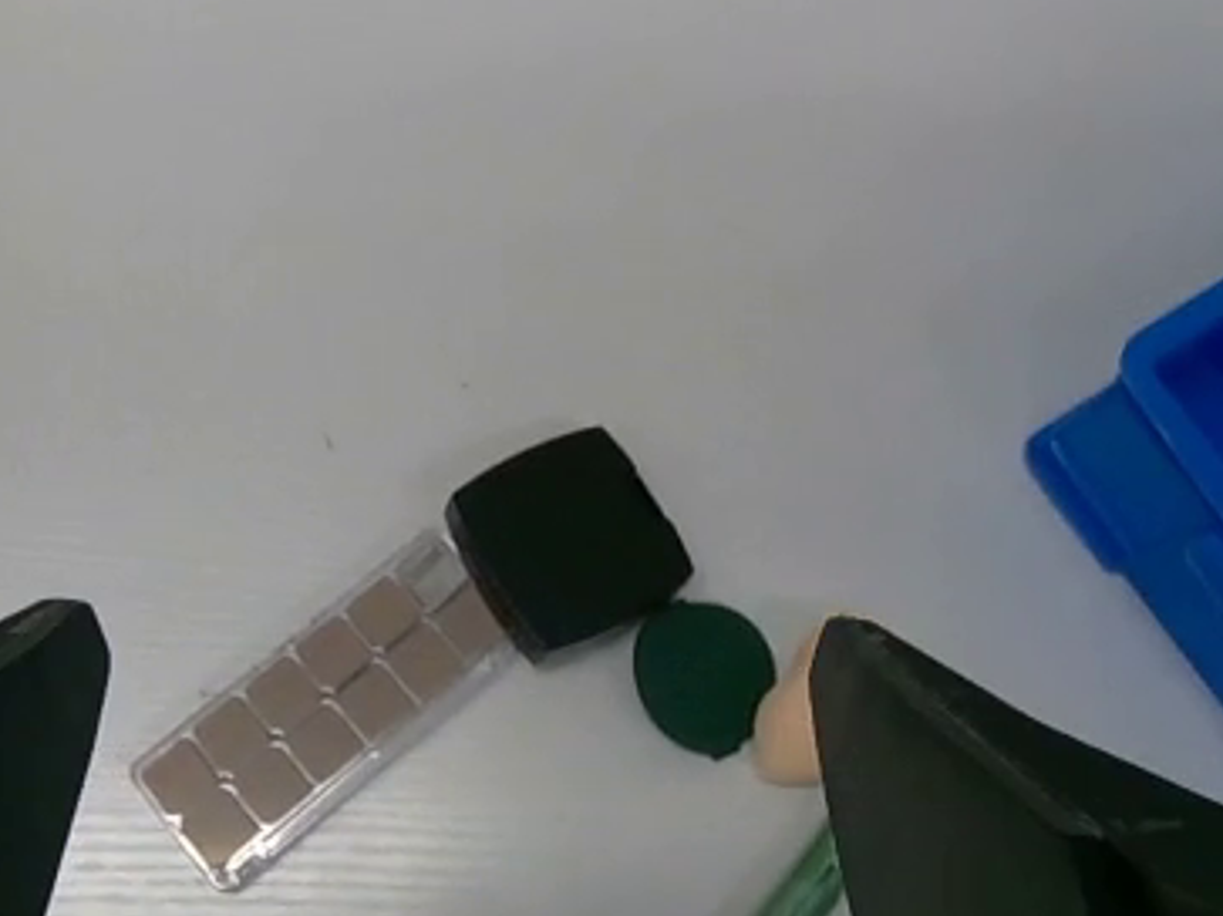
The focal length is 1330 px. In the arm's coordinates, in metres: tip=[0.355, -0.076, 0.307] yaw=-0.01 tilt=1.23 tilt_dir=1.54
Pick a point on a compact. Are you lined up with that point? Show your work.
Compact: pixel (571, 540)
Spot straight below the gripper: (417, 855)
Gap right in the picture ≈ 0.047 m
Gap up in the picture ≈ 0.098 m
Picture right, in the arm's axes = (cos(yaw), sin(yaw)) = (cos(-0.01), sin(-0.01)) = (1.000, -0.010)
Picture up, in the arm's axes = (-sin(yaw), cos(yaw)) = (0.010, 1.000)
Move = gap right × picture right + gap up × picture up = 0.047 × (1.000, -0.010) + 0.098 × (0.010, 1.000) = (0.048, 0.098) m
Target = tip + move = (0.355, -0.076) + (0.048, 0.098) = (0.403, 0.022) m
Length of the move = √(0.048² + 0.098²) = 0.109 m
Lined up (within 0.02 m)? 0.109 ≥ 0.02, so no
